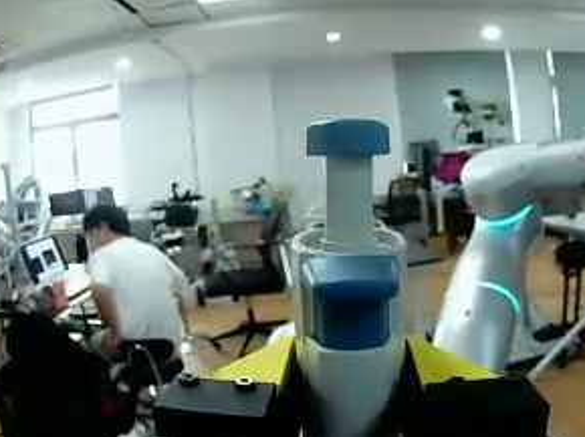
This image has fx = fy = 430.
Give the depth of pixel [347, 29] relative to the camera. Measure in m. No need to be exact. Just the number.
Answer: 4.0
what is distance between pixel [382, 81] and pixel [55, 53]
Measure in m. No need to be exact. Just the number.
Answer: 3.8
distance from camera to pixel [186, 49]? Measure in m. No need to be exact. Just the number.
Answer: 4.1
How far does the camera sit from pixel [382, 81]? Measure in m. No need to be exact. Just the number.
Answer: 5.0
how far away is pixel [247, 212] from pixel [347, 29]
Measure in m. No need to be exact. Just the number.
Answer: 2.1
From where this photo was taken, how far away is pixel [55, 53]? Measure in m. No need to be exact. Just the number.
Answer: 3.6
